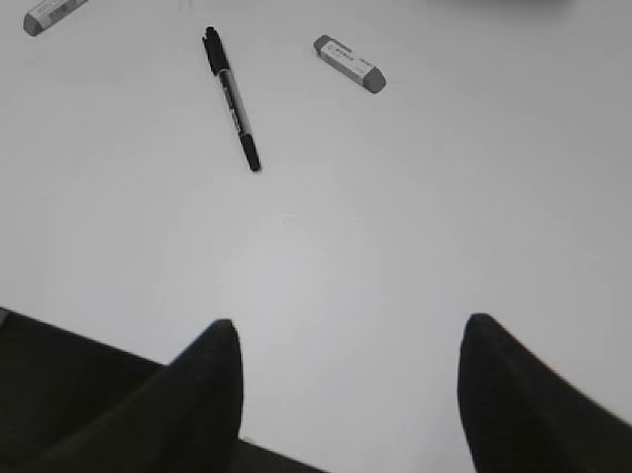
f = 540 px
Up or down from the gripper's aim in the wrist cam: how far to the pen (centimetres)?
Up: 0.4 centimeters.
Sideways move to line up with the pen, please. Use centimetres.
Left: 8.4 centimeters.
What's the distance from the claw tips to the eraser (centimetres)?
34.5 centimeters.
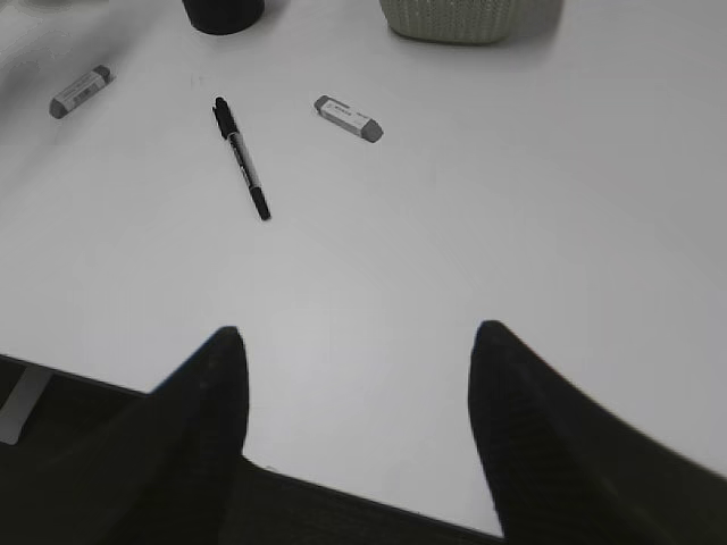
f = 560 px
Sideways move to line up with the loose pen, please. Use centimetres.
Left: 8.7 centimeters.
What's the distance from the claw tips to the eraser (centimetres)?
36.6 centimeters.
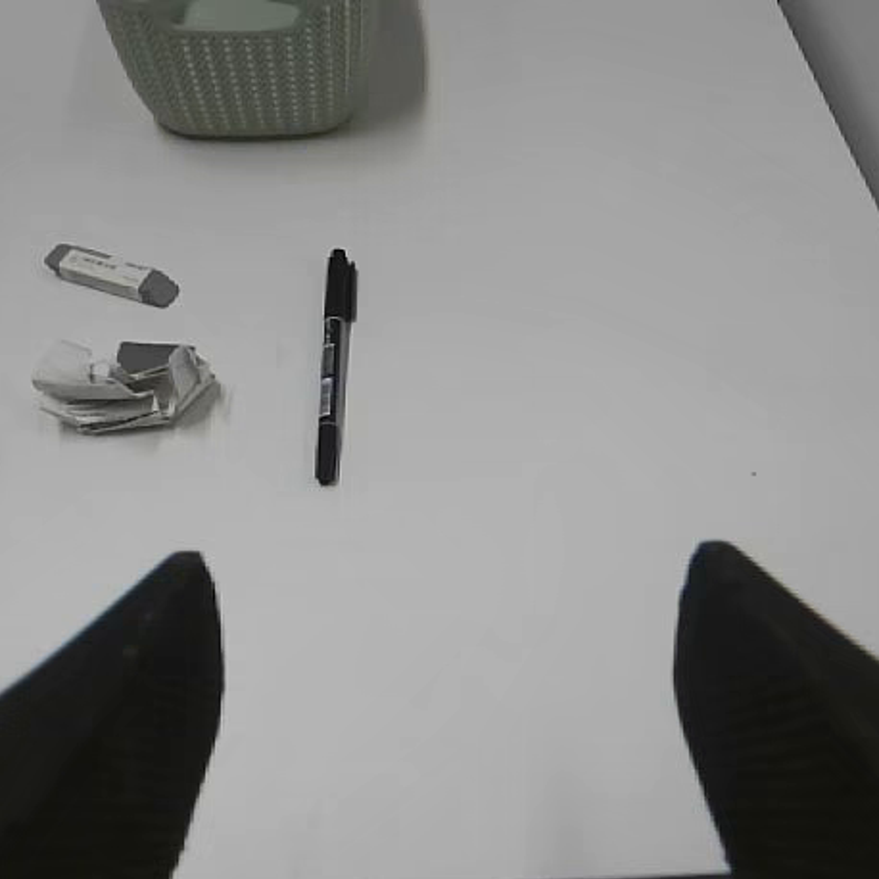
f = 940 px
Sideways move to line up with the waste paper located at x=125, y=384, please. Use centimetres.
Left: 13.2 centimeters.
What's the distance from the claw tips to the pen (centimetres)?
31.5 centimeters.
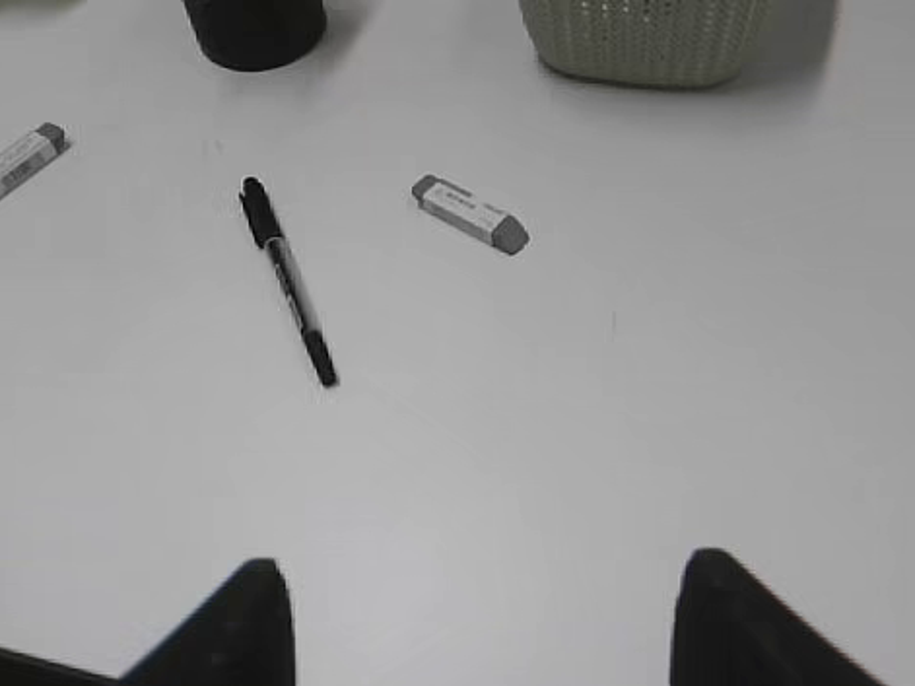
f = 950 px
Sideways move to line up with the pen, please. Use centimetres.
Left: 8.6 centimeters.
